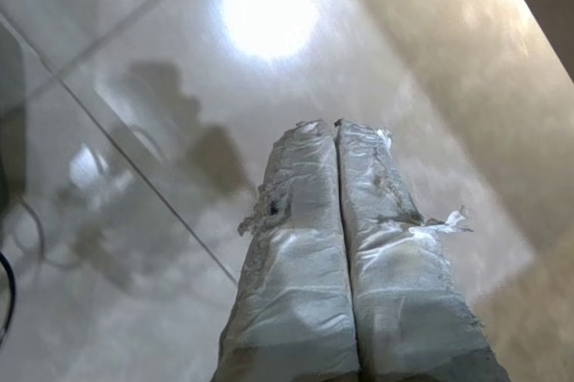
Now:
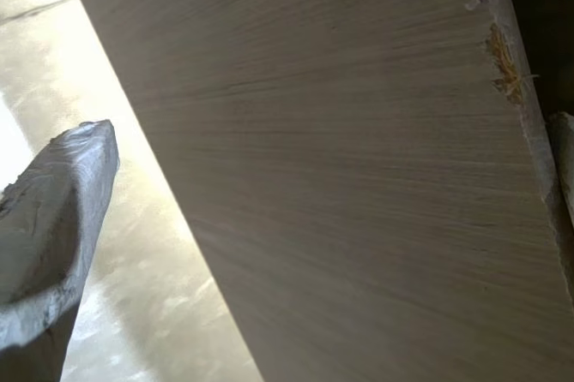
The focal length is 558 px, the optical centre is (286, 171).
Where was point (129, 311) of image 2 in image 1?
[434, 92]
